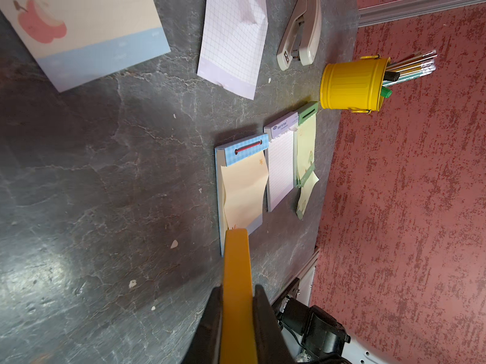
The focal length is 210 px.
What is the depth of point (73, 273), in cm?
14.7
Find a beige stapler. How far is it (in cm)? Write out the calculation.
Pixel: (307, 17)
Edge pixels: (285, 30), (319, 40)
Apparent size = √((319 − 285)² + (40 − 30)²) = 35 px
Physical size ≈ 5.0 cm
Distance from the camera = focal length × physical size / apparent size = 210 × 5.0 / 35 = 30.0 cm
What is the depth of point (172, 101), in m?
0.181
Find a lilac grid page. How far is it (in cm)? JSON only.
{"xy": [236, 19], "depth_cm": 21.3}
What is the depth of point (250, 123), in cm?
27.8
